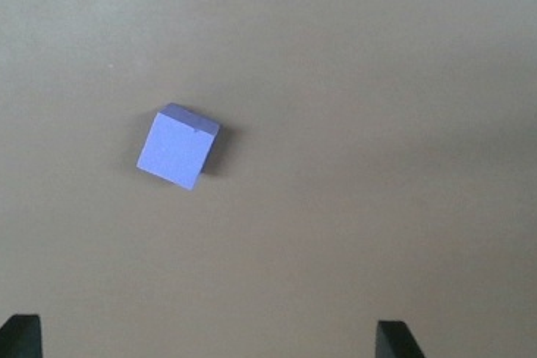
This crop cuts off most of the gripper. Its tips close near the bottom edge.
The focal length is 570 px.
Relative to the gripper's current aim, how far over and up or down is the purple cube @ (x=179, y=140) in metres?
left 0.053 m and up 0.024 m
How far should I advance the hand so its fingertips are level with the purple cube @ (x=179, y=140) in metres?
0.384 m
